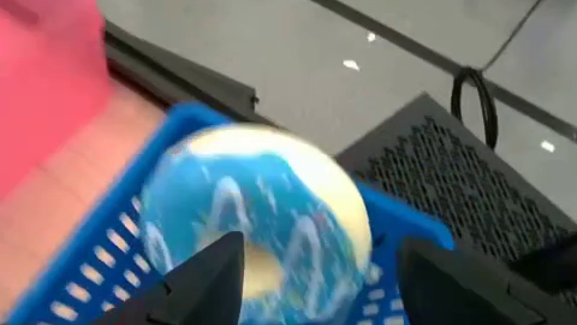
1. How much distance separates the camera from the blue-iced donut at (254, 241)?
~0.121 m
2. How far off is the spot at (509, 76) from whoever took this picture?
~1.469 m
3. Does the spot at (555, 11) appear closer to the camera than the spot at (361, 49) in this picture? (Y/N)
N
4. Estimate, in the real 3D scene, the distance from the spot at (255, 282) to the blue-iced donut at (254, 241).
~0.016 m
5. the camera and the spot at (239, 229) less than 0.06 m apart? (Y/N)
N
